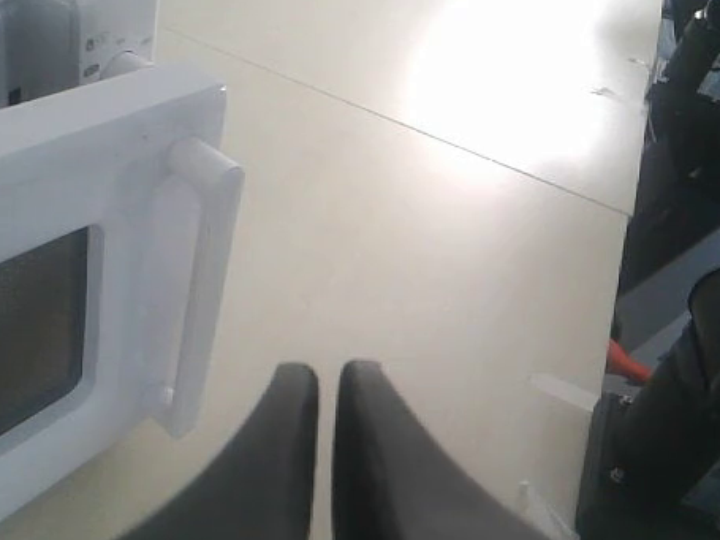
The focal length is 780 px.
Operator: How far is the handle @ (211, 258) from my fingertips? [mm]
Robot: 272
